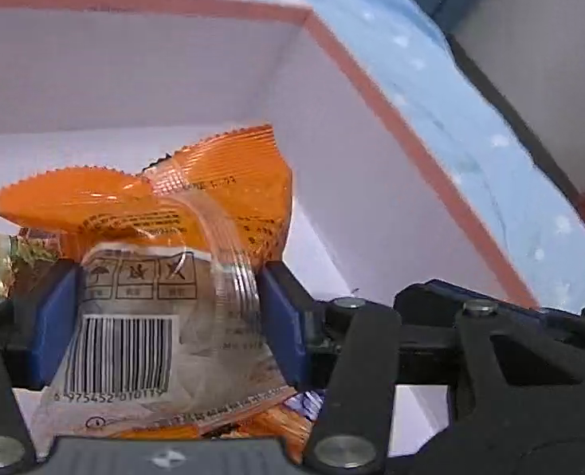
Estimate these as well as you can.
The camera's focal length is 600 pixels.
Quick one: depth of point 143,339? Looking through the camera, point 143,339 is about 5.4 in away.
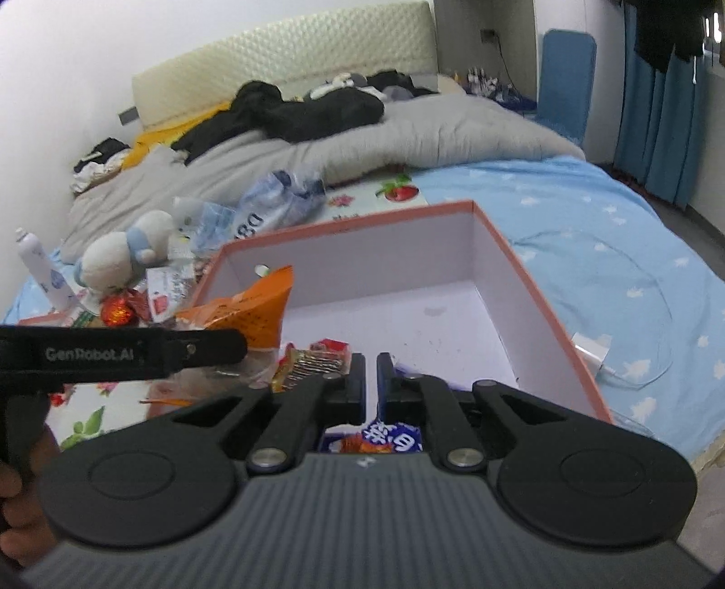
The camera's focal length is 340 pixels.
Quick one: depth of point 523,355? Looking through the camera, point 523,355 is about 11.0 in away.
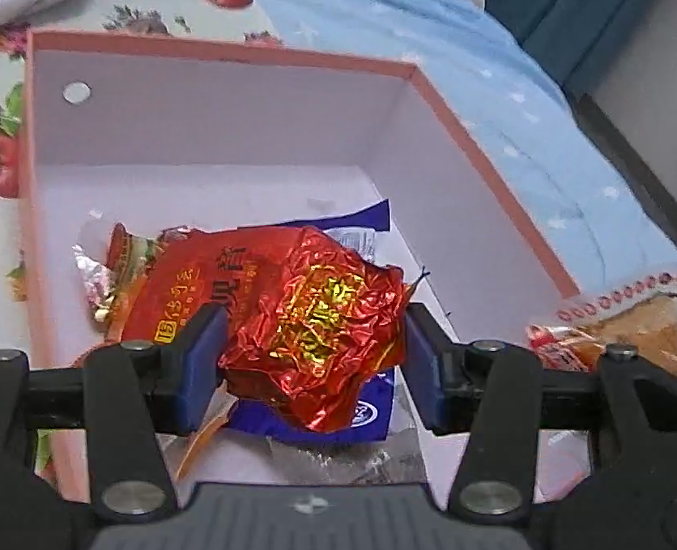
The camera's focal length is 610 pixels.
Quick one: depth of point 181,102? Looking through the camera, point 181,102 is about 16.0 in away.
